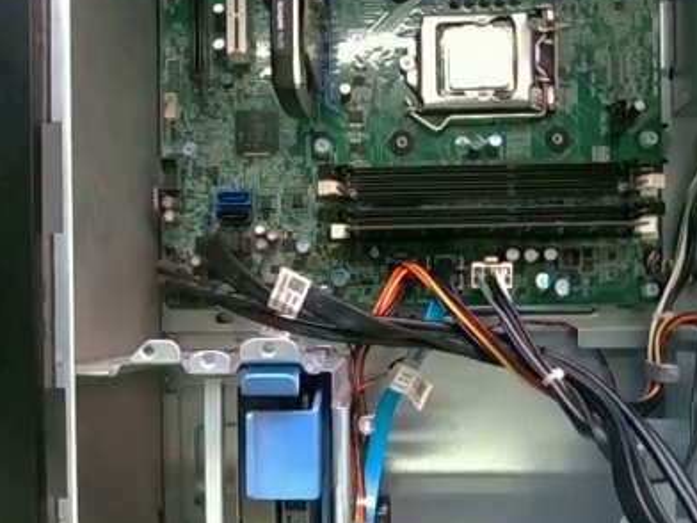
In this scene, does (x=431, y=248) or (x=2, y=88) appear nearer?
(x=2, y=88)

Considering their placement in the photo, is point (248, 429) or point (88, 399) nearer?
point (248, 429)

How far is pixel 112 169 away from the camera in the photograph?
0.291 meters

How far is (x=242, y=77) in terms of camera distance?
0.359 metres

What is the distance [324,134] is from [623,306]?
6.73 inches

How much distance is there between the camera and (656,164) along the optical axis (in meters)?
0.336

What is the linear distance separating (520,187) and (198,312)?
0.171m

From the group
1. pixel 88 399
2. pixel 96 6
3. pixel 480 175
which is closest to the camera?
pixel 88 399

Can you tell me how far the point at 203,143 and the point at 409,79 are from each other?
107 millimetres

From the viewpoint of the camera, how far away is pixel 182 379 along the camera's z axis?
362mm

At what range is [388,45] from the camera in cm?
35.7

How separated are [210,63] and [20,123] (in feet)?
0.570

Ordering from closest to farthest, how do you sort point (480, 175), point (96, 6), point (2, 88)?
point (2, 88) → point (96, 6) → point (480, 175)

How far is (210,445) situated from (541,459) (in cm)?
20.9

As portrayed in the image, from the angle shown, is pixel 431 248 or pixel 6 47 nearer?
pixel 6 47

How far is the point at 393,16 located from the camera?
1.175 ft

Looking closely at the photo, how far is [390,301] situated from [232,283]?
6.8 centimetres

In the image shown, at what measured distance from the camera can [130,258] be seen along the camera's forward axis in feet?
1.013

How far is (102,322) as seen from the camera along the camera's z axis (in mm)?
272

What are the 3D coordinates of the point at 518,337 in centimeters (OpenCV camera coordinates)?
(7.0, 3.2, 29.1)

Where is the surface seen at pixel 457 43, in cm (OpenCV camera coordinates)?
(5.3, -10.5, 35.2)

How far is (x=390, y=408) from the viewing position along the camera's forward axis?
30.9 cm

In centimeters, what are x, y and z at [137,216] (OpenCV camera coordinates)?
(-9.6, -2.0, 32.2)
